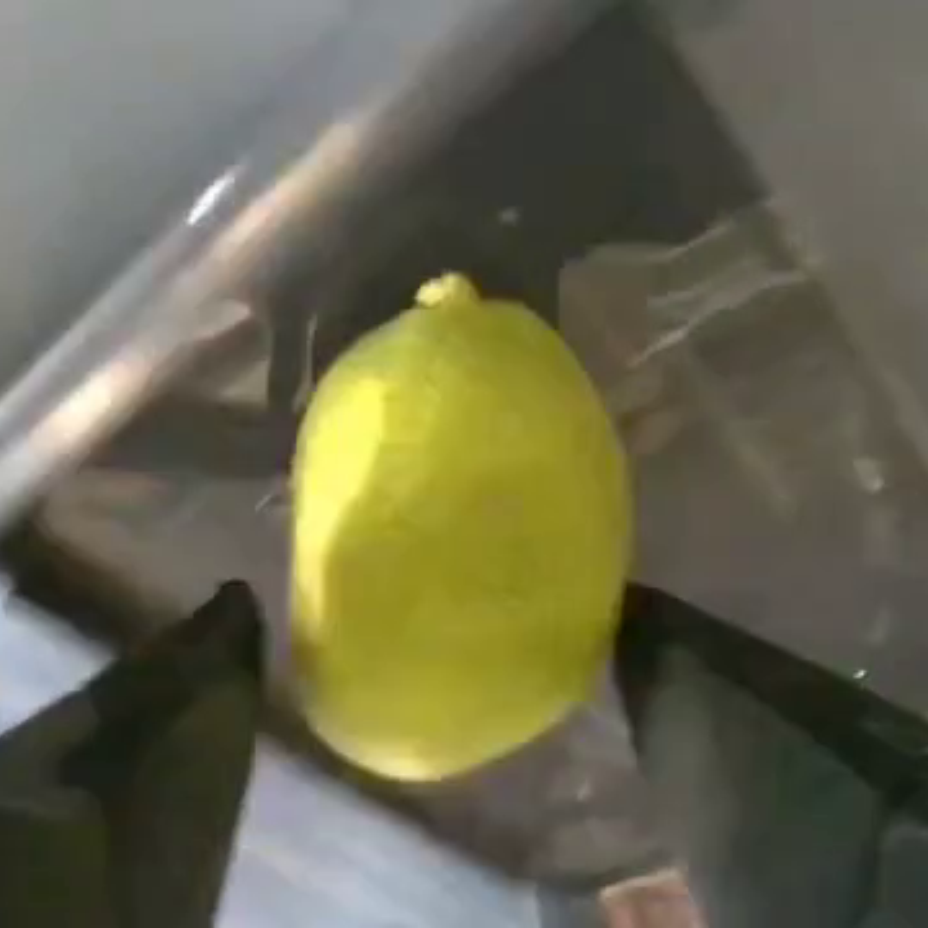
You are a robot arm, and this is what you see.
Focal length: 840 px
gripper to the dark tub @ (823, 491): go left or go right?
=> right
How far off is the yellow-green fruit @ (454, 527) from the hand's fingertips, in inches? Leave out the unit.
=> 1.0
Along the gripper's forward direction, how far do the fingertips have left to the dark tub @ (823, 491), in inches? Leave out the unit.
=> 1.9
